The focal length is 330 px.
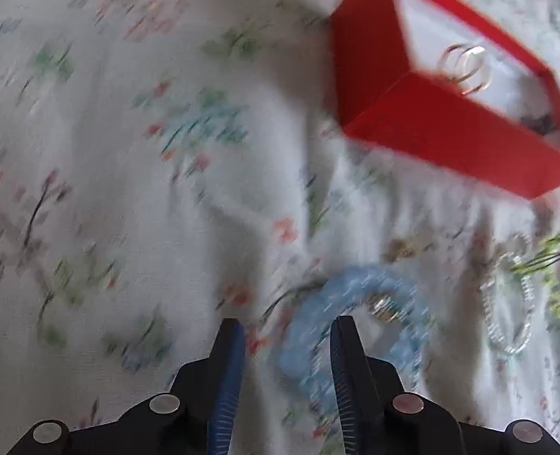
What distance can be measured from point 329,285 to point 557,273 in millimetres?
204

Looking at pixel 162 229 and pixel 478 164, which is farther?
pixel 478 164

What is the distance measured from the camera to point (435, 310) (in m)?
0.184

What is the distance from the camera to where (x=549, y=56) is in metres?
0.354

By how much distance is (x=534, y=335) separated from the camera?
21.4 centimetres

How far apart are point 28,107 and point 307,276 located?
134 mm

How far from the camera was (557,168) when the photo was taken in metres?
0.205

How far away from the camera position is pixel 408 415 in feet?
0.228

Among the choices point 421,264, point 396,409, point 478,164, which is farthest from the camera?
point 478,164

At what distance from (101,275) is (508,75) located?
27.7 centimetres

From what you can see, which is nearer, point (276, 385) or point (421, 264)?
point (276, 385)

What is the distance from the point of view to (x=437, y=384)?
16.9 centimetres

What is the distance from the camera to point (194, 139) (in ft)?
0.491

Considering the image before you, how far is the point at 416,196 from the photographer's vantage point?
19.7 cm

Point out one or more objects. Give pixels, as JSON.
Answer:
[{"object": "blue bracelet", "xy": [356, 284]}]

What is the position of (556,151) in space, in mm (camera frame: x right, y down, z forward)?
(164, -45, 187)

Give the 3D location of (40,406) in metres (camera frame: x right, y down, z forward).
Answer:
(-0.079, 0.059, 0.100)
